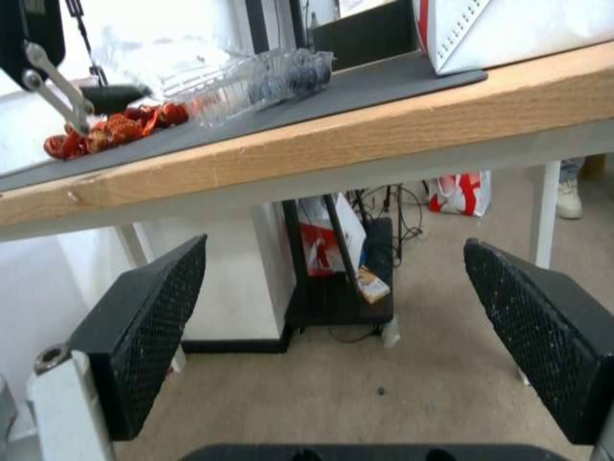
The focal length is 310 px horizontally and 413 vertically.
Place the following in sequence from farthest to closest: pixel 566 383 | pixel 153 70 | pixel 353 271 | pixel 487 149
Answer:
1. pixel 353 271
2. pixel 153 70
3. pixel 487 149
4. pixel 566 383

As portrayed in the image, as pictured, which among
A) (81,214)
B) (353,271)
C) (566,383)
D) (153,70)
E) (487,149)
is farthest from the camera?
(353,271)

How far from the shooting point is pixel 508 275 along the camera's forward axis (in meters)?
0.096

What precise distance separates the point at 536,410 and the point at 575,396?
100.5 centimetres

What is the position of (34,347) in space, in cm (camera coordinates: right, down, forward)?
(-106.1, 33.0, 119.1)

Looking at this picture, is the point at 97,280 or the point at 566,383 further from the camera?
the point at 97,280

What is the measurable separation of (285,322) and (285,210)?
34.1 cm

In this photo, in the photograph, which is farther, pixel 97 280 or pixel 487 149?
pixel 97 280

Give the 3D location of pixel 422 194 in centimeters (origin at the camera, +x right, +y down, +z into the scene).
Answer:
(72.9, -18.8, 197.4)

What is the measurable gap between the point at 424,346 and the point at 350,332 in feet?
0.902

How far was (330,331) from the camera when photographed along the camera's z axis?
1.236m

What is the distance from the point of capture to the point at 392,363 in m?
1.054

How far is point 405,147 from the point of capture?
0.685 feet

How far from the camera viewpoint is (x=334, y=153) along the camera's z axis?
0.221 metres

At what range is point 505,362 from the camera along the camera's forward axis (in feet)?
3.179

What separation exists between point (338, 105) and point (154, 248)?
1110mm

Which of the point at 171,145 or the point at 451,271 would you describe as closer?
the point at 171,145

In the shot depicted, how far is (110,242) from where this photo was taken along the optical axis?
1.269 m

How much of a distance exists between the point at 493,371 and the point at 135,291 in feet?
3.648

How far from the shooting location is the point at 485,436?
0.819 m

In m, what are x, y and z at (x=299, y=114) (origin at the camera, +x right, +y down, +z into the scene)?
(-0.008, -0.081, 0.279)

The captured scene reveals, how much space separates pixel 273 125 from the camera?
267 mm

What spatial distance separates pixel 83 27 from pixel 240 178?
915mm
